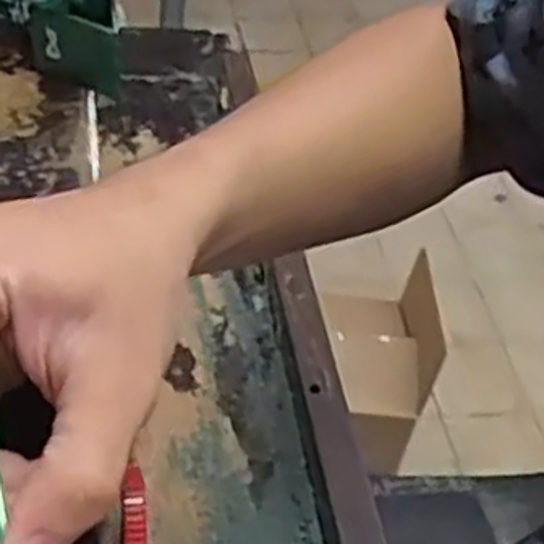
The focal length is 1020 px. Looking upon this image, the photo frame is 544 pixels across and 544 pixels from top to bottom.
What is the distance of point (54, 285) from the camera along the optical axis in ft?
0.842

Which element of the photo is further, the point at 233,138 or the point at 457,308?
the point at 457,308

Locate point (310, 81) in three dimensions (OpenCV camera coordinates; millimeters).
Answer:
(15, -76, 413)

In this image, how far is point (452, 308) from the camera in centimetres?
226.5

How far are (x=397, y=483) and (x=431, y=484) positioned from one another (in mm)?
65

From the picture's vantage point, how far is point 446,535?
1777 millimetres

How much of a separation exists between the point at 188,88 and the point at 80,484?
2.668 ft

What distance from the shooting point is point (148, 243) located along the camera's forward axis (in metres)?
0.285

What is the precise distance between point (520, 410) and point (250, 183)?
1894 millimetres

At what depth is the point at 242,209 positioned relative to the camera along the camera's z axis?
0.340m

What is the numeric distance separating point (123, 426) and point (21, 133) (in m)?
0.194

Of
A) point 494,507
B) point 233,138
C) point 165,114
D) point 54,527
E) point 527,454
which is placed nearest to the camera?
point 54,527

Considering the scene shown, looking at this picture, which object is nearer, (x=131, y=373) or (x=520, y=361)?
(x=131, y=373)

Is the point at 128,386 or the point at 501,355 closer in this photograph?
the point at 128,386

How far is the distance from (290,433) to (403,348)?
3.751 feet

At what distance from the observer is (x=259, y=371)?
0.753m

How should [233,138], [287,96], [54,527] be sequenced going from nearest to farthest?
[54,527] → [233,138] → [287,96]

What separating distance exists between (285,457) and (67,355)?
0.454 metres

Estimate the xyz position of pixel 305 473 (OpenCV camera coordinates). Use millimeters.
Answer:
(22, 135, 680)

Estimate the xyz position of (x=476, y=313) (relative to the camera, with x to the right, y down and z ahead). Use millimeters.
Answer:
(455, 92, 2284)

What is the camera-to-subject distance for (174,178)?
0.314 meters

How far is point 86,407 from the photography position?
25.3 cm

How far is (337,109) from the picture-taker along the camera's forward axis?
0.405 m
